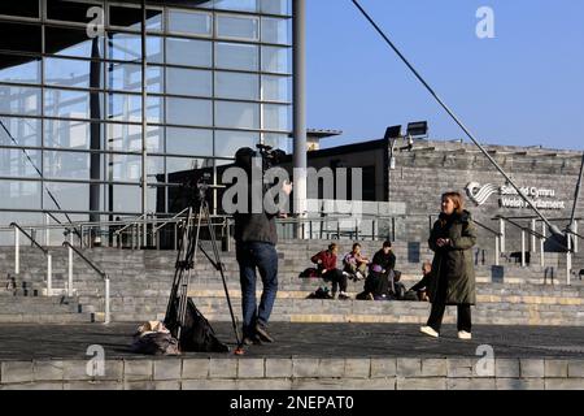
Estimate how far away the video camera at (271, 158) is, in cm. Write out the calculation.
Endpoints: (258, 143), (266, 169)
True size ≈ 26.4 cm
Size in the image = √((266 - 258)² + (169 - 143)²) = 27 px
Focal length ≈ 1310 px
Depth = focal length · true size / size in the image = 1310 · 26.4 / 27 = 1280.9 cm
